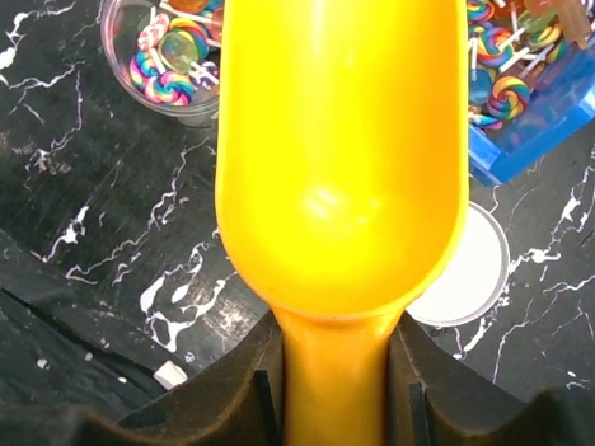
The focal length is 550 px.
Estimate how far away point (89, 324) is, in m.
0.363
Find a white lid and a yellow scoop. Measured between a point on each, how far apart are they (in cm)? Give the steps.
White lid: pixel (462, 294), depth: about 37.1 cm
Yellow scoop: pixel (342, 144), depth: about 14.5 cm
Offset across the image: about 9.9 cm
Depth offset = 37.1 - 14.5 = 22.6 cm
Distance = sqrt(offset across the image^2 + depth offset^2) = sqrt(9.9^2 + 22.6^2) = 24.7 cm
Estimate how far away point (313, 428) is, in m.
0.115
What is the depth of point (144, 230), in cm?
35.7
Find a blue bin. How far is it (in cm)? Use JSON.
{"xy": [593, 69], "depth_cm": 28.0}
